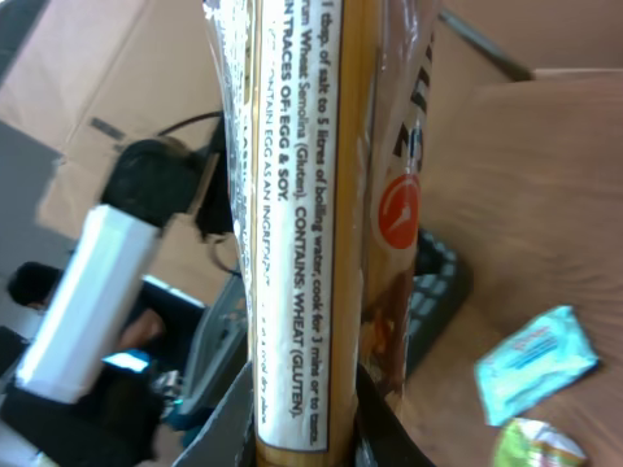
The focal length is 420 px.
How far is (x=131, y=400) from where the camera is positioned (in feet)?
1.40

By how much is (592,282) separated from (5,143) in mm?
3782

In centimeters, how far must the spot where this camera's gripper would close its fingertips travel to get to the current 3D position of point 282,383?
3.5

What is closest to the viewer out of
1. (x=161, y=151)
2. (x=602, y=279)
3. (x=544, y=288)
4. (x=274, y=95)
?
(x=274, y=95)

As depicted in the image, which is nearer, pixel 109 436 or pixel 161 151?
pixel 161 151

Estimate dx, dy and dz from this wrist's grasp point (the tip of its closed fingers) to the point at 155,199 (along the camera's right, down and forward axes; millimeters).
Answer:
(-123, -62, 238)

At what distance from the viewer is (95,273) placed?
1.125 feet

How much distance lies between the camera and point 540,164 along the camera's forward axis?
1.983 feet

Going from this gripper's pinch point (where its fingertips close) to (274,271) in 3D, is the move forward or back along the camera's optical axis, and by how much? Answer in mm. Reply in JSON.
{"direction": "back", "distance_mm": 36}

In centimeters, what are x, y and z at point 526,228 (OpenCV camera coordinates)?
(28.6, -0.6, 56.4)

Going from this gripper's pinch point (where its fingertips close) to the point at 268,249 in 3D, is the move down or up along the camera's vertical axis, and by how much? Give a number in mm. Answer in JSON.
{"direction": "up", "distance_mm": 32}

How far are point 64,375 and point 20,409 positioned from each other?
4.7cm

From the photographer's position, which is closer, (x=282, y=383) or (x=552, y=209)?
(x=282, y=383)

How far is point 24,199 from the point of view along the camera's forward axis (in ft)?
10.34

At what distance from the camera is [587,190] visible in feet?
1.67

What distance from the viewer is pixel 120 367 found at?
0.44 m

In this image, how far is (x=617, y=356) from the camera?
1.263ft

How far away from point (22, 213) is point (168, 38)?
111.19 inches

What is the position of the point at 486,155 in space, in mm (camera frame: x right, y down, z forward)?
(305, -137, 739)

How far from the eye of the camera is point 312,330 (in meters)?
0.06

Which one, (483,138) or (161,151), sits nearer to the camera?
(161,151)

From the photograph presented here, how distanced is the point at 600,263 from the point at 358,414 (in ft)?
1.57

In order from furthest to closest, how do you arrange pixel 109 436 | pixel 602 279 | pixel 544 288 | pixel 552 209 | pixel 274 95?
pixel 552 209
pixel 544 288
pixel 602 279
pixel 109 436
pixel 274 95

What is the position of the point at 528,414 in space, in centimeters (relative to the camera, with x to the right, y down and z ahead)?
(22.1, 18.5, 43.1)

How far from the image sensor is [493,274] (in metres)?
0.57

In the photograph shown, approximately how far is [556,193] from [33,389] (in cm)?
62.2

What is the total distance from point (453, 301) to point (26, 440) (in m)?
0.52
